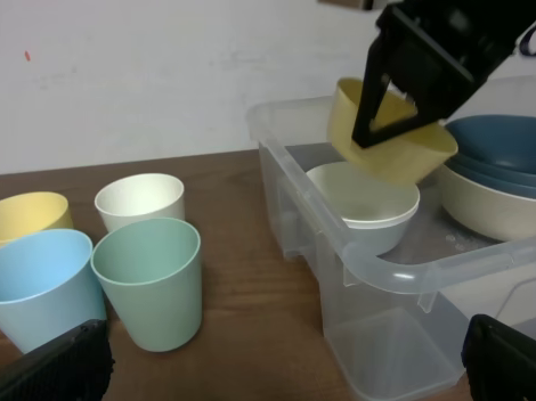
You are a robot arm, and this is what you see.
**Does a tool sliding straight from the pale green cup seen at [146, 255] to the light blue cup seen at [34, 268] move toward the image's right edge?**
no

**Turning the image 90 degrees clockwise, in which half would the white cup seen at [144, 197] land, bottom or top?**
top

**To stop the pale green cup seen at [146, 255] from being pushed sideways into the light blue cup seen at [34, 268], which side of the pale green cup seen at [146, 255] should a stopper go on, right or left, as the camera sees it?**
left

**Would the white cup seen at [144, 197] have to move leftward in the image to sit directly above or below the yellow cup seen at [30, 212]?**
yes

